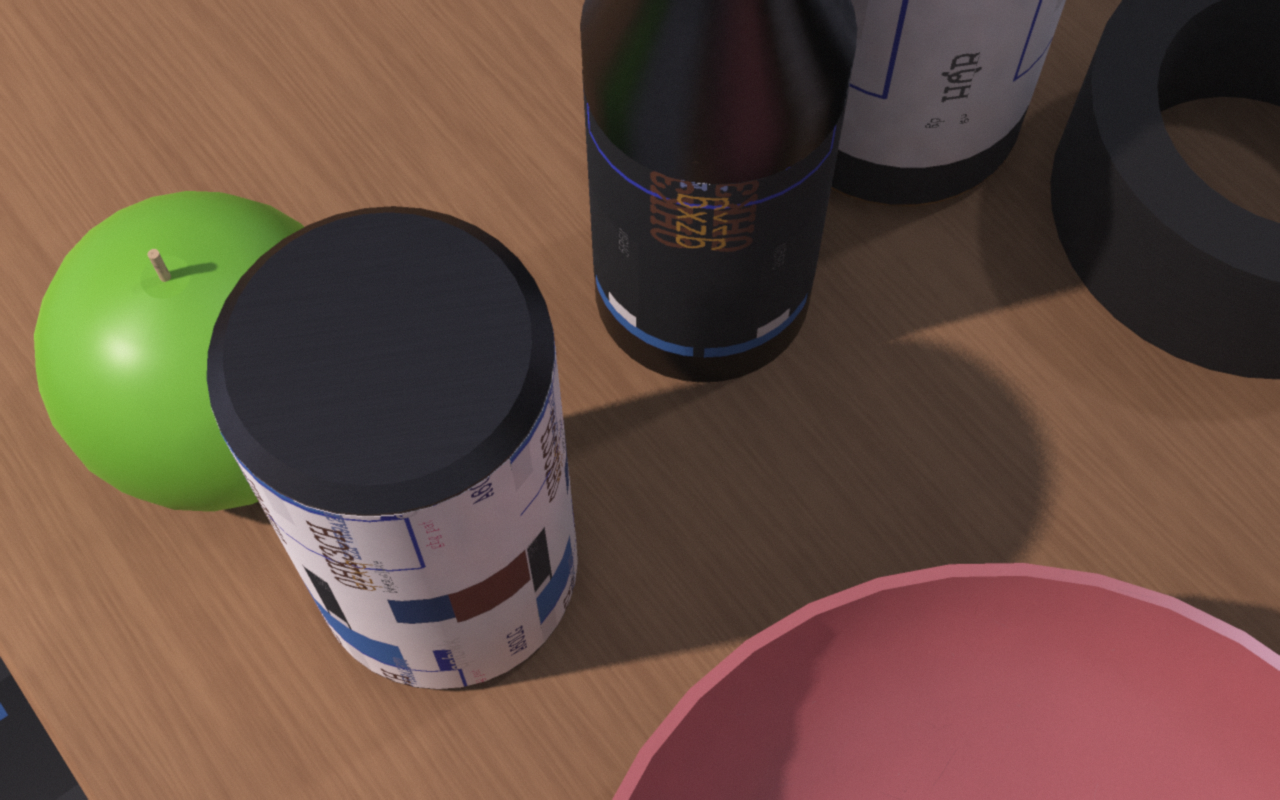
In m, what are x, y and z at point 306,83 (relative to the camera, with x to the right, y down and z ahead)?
(-0.099, -0.094, 0.483)

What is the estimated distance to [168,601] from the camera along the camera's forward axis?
41.3 centimetres

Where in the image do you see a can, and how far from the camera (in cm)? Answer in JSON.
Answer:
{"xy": [405, 438], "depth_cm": 29.8}

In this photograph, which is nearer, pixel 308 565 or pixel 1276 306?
pixel 308 565

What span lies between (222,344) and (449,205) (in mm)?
165

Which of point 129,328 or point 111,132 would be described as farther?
point 111,132

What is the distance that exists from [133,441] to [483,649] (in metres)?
0.093

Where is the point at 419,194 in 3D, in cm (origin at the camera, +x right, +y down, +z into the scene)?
(-6.3, -5.9, 46.6)

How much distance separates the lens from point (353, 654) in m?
0.397

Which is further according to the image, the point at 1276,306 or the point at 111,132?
the point at 111,132

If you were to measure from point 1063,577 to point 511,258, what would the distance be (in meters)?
0.144

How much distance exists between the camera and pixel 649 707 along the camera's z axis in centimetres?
40.1

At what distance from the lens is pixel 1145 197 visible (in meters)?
0.408

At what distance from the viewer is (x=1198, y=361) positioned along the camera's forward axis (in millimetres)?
439

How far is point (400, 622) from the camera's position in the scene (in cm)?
35.2

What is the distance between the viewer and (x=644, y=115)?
34.0 cm

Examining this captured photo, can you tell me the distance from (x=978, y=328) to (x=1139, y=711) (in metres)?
0.117

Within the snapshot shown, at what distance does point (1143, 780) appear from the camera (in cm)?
37.9
